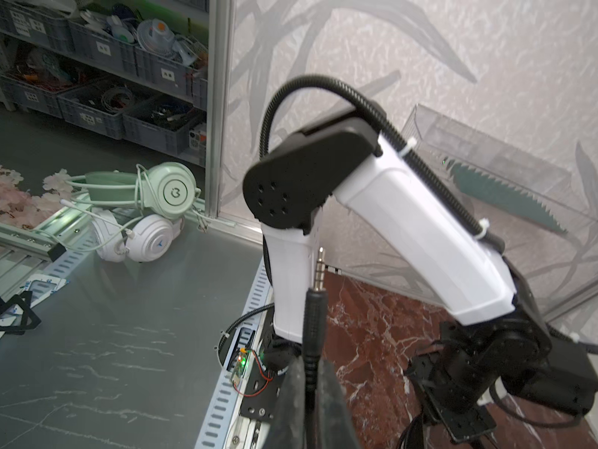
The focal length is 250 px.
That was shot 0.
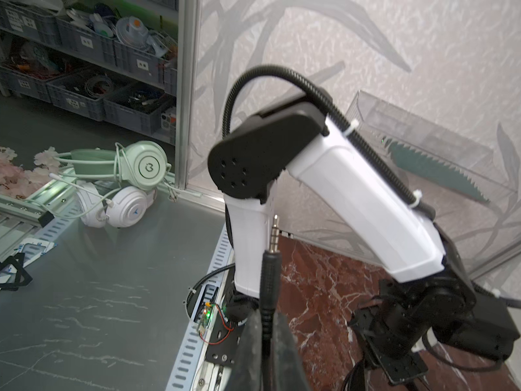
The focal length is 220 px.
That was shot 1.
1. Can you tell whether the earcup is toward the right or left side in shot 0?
left
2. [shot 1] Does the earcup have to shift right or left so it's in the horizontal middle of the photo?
right
